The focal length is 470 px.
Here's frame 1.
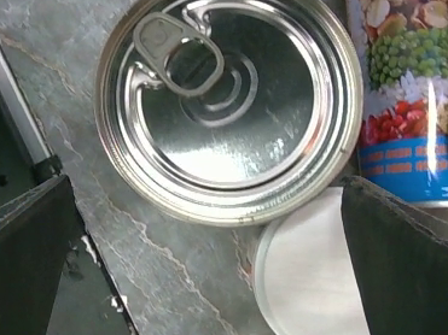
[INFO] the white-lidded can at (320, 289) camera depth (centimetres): 17.8
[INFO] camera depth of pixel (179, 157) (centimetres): 15.1
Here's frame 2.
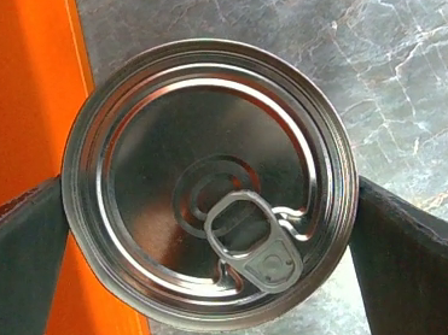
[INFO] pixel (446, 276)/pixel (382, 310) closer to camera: pixel (446, 276)
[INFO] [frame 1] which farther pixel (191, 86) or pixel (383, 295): pixel (191, 86)
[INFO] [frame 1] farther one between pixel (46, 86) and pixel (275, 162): pixel (46, 86)
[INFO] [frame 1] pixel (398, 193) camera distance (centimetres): 20.4
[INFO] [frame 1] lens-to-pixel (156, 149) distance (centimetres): 15.1
